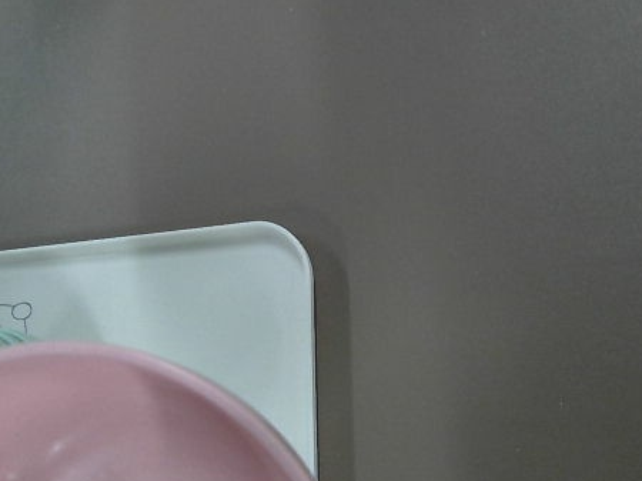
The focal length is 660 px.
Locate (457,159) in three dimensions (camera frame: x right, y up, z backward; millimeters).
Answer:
(70, 42, -344)

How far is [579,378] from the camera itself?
30.5 centimetres

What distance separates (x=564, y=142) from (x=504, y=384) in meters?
0.120

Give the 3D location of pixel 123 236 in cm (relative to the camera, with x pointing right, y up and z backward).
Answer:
(-12.9, 0.3, -42.6)

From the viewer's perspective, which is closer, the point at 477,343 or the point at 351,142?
the point at 477,343

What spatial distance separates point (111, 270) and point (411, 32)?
0.769ft

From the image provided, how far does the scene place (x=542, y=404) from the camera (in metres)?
0.310

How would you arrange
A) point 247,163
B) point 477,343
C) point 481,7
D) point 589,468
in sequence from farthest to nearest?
point 247,163 → point 481,7 → point 477,343 → point 589,468

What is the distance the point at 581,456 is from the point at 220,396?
201mm

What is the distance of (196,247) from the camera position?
1.308ft

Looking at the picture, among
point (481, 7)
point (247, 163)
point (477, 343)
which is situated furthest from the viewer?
point (247, 163)

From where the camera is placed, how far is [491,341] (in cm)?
32.3

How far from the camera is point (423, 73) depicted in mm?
358

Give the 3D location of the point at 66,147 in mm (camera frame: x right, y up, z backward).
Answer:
(-178, 65, -458)

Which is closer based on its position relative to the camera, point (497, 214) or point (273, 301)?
point (497, 214)

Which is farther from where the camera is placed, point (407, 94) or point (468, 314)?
point (407, 94)

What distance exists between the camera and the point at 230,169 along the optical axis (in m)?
0.399

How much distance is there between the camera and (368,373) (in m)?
0.346

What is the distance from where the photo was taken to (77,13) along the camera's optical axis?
470mm

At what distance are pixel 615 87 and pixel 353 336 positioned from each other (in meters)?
0.176

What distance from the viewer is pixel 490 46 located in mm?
345

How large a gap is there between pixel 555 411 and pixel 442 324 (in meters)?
0.066

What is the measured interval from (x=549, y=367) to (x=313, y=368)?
12.0 centimetres
